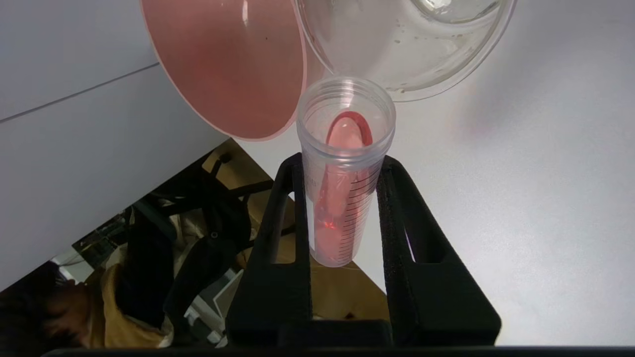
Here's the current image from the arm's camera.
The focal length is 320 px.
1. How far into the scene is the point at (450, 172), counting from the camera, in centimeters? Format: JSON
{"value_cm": 25.9}
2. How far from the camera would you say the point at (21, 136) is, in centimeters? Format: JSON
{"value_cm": 32.9}
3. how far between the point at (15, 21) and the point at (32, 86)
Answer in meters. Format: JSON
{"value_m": 0.071}
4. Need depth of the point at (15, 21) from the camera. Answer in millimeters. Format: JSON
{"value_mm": 246}
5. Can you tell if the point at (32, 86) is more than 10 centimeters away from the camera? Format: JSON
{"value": true}
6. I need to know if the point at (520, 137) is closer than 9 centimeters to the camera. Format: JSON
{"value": false}
